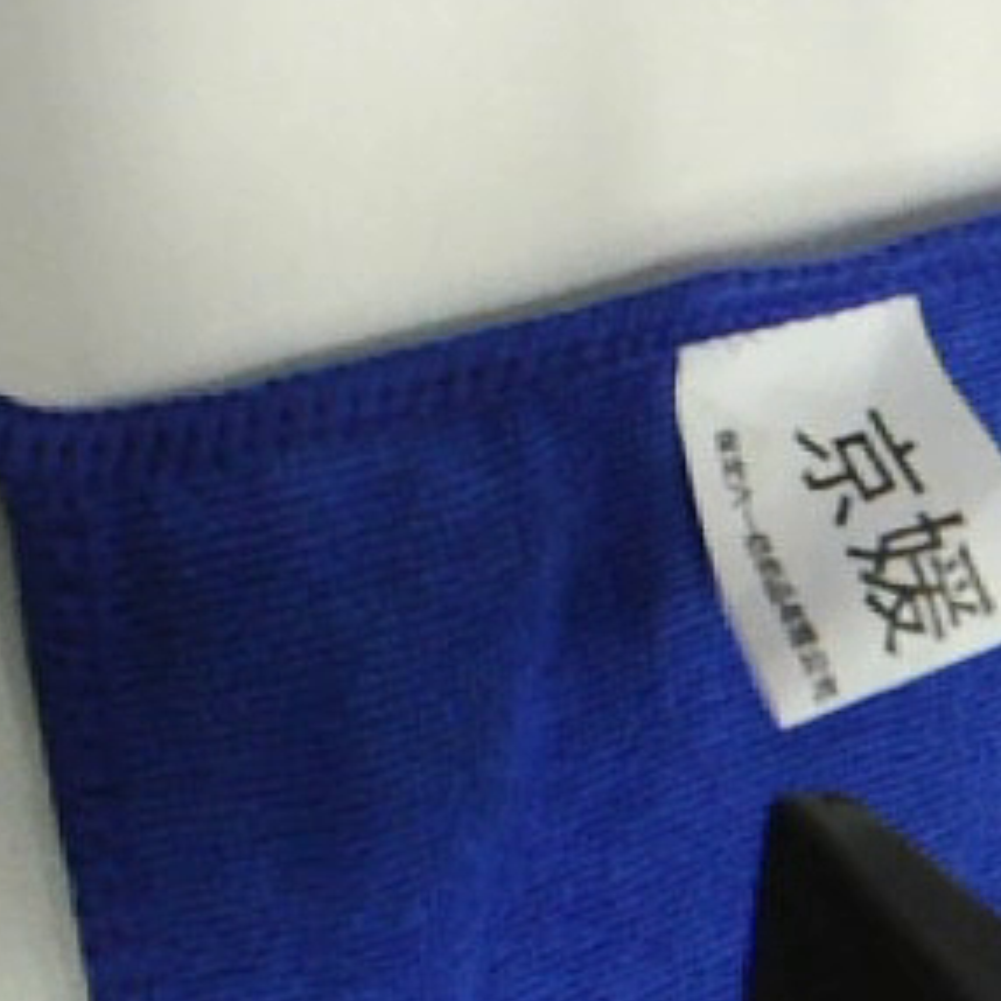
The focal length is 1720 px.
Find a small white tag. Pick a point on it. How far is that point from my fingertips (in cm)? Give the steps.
Where the fingertips would meet: at (356, 930), depth ≈ 12.1 cm
Small white tag: at (862, 512), depth ≈ 14.4 cm
Ahead = object depth - fingertip depth = 14.4 - 12.1 = 2.3 cm
Right of the fingertips ≈ 4.2 cm
Down from the fingertips ≈ -2.9 cm
Straight-line distance = √(ahead² + right² + down²) = √(2.3² + 4.2² + (-2.9)²) = 5.6 cm
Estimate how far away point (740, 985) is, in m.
0.16
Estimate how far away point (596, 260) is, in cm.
14.5
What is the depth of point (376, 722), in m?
0.14
